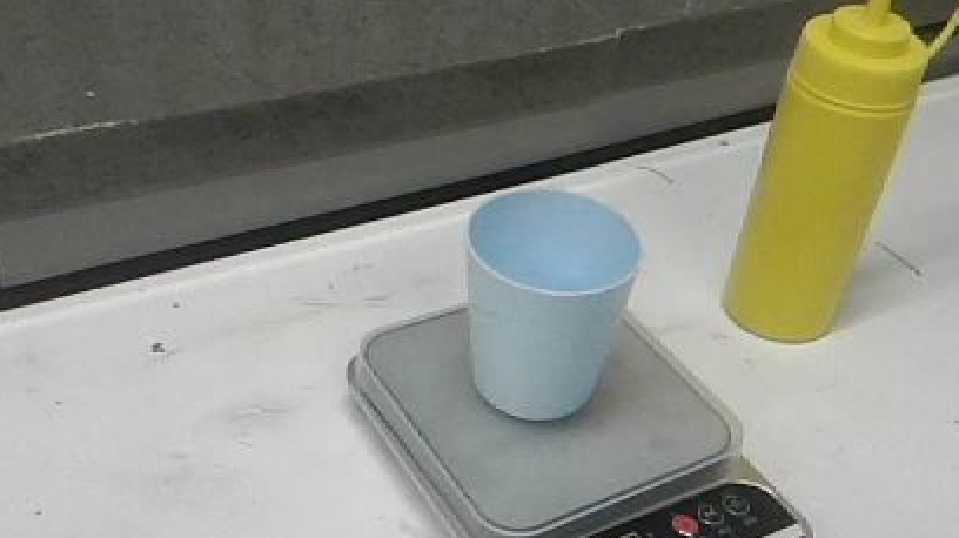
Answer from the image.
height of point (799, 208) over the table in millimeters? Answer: 84 millimetres.
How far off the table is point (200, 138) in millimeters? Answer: 80 millimetres.
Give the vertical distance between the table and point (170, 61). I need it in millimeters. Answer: 96 millimetres.
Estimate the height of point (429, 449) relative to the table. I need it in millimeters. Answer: 36 millimetres.
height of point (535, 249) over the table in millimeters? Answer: 95 millimetres.
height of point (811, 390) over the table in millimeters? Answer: 0 millimetres.
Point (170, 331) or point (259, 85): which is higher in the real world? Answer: Point (259, 85).
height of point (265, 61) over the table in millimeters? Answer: 96 millimetres.
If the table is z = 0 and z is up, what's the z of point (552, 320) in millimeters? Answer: 105 millimetres.
